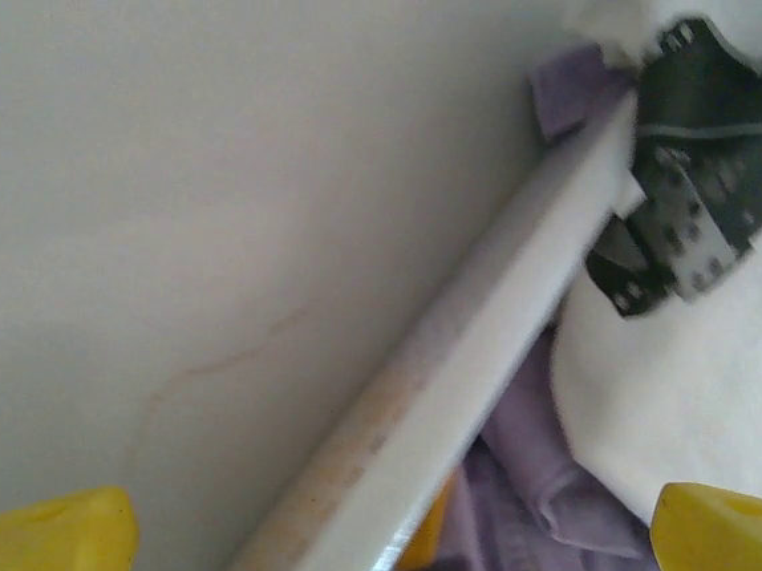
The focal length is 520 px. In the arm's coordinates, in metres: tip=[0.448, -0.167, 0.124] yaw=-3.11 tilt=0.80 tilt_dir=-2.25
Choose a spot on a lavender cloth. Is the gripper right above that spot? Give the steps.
Lavender cloth: pixel (567, 82)
Going straight down, the gripper lands at: (228, 453)
Offset right in the image ≈ 0.155 m
Offset up in the image ≈ 0.170 m
Image right, in the arm's axes = (cos(yaw), sin(yaw)) = (cos(-3.11), sin(-3.11)) = (-1.000, -0.032)
Image up, in the arm's axes = (-sin(yaw), cos(yaw)) = (0.032, -1.000)
Move = offset right × image right + offset up × image up = 0.155 × (-1.000, -0.032) + 0.170 × (0.032, -1.000) = (-0.150, -0.175) m
Target = tip + move = (0.448, -0.167) + (-0.150, -0.175) = (0.298, -0.342) m
Length of the move = √((-0.150)² + (-0.175)²) = 0.230 m
Lined up (within 0.02 m)? 0.230 ≥ 0.02, so no
